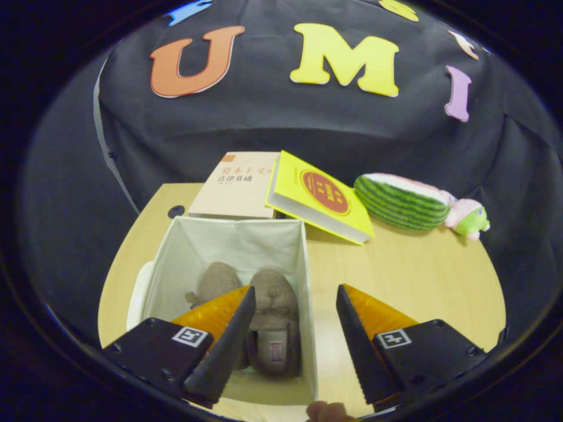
* **measured depth of the spot at pixel 330,307 (centimeters):** 30.3
* **Euclidean the beige book at 236,186–the spot at pixel 304,103 (centimeters):** 36.8
* **the beige book at 236,186 distance from lens (centimeters):** 41.2
* **Distance (the watermelon-slice plush at 403,201, the yellow book at 321,196) (centimeters):** 20.5
* **camera proximity the watermelon-slice plush at 403,201 vs the spot at pixel 319,83:** watermelon-slice plush at 403,201
* **the yellow book at 321,196 distance from lens (centimeters):** 39.6
